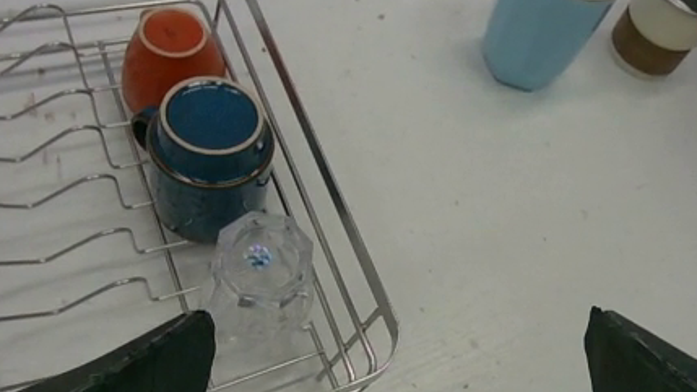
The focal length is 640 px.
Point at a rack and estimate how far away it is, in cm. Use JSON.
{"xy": [5, 222], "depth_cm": 37.3}
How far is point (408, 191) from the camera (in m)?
0.45
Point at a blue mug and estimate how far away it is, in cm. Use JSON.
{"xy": [536, 2], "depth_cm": 43.9}
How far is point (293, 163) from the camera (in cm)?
41.4
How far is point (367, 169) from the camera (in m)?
0.45
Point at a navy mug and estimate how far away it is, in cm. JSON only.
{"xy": [208, 140], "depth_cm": 31.0}
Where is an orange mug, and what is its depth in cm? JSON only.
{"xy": [171, 47], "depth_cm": 35.9}
